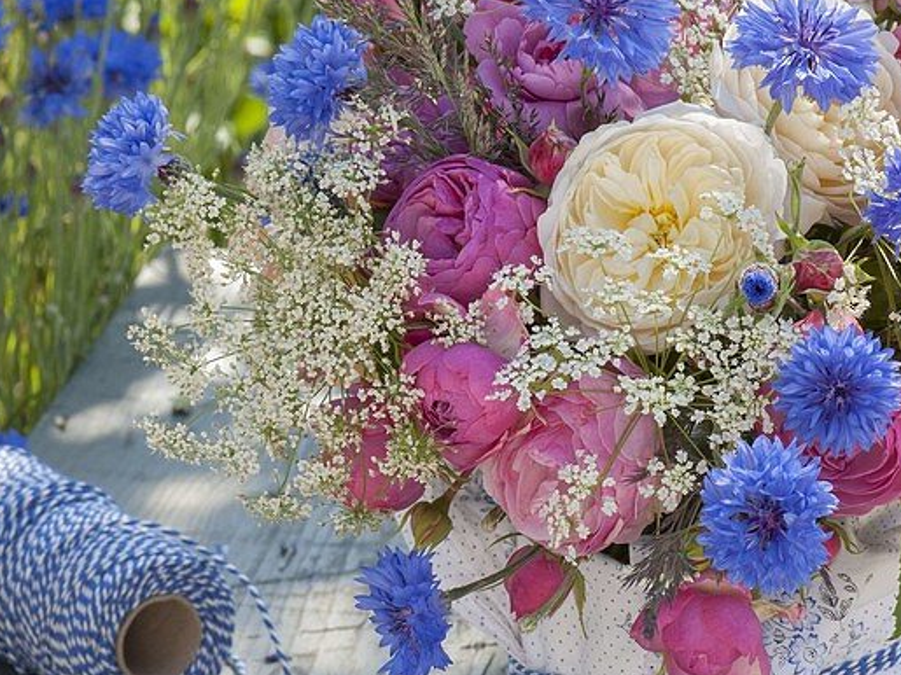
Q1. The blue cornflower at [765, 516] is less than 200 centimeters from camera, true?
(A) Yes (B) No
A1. (A) Yes

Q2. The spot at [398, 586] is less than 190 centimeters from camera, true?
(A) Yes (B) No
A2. (A) Yes

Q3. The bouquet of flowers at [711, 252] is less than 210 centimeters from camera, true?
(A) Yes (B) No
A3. (A) Yes

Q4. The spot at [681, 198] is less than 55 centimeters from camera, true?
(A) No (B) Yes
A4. (A) No

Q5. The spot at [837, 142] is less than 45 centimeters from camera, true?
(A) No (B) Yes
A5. (A) No

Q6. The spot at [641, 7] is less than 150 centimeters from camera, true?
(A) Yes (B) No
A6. (A) Yes

